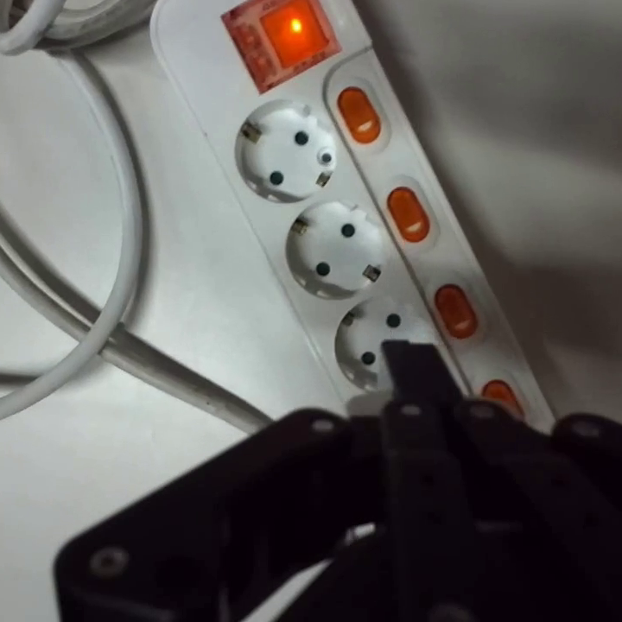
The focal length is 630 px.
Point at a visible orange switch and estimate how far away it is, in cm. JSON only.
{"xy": [408, 212], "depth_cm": 24.4}
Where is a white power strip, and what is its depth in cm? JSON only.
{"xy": [269, 61], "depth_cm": 24.0}
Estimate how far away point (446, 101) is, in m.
0.270
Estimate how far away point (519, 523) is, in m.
0.097
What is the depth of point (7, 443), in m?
0.303
